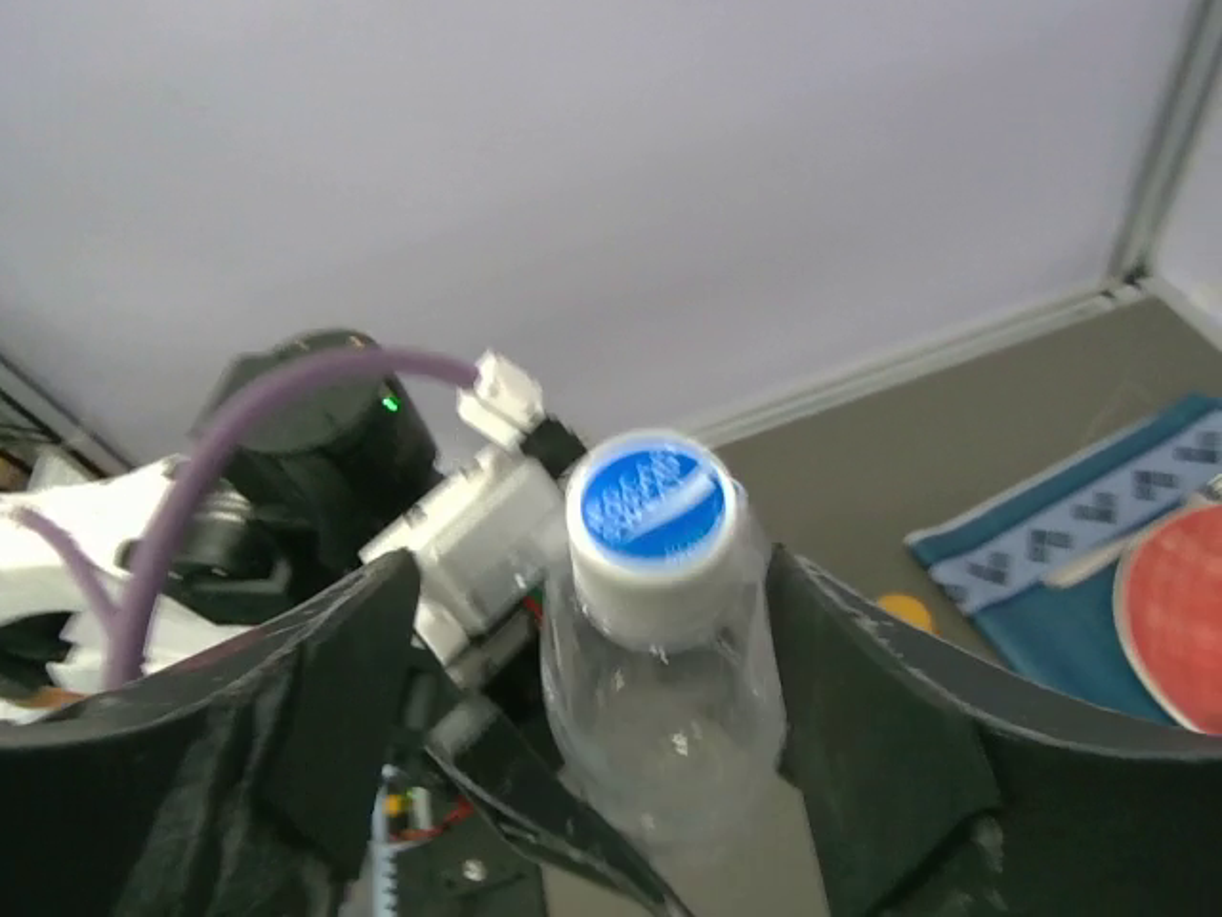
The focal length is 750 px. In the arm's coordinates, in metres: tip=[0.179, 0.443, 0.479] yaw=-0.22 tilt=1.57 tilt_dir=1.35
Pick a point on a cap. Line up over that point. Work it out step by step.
Cap: pixel (655, 507)
Where the gripper would land: (592, 566)
Gap right in the image ≈ 0.017 m
Gap up in the image ≈ -0.006 m, after correcting for the viewing angle (in raw pixels, the point is above the landing spot)
Image right, in the arm's axes = (cos(yaw), sin(yaw)) = (cos(-0.22), sin(-0.22)) = (0.976, -0.218)
Image up, in the arm's axes = (-sin(yaw), cos(yaw)) = (0.218, 0.976)
Move = gap right × image right + gap up × image up = 0.017 × (0.976, -0.218) + (-0.006) × (0.218, 0.976) = (0.015, -0.010) m
Target = tip + move = (0.179, 0.443) + (0.015, -0.010) = (0.194, 0.433) m
Length of the move = √(0.015² + (-0.010)²) = 0.018 m
Lined up before the move (within 0.02 m)? 0.018 < 0.02, so yes
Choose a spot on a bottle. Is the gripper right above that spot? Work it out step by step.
Bottle: pixel (659, 663)
Where the gripper would land: (592, 566)
Gap right in the image ≈ 0.010 m
Gap up in the image ≈ -0.012 m
Image right, in the arm's axes = (cos(yaw), sin(yaw)) = (cos(-0.22), sin(-0.22)) = (0.976, -0.218)
Image up, in the arm's axes = (-sin(yaw), cos(yaw)) = (0.218, 0.976)
Move = gap right × image right + gap up × image up = 0.010 × (0.976, -0.218) + (-0.012) × (0.218, 0.976) = (0.007, -0.014) m
Target = tip + move = (0.179, 0.443) + (0.007, -0.014) = (0.186, 0.429) m
Length of the move = √(0.007² + (-0.014)²) = 0.016 m
Lined up (within 0.02 m)? 0.016 < 0.02, so yes
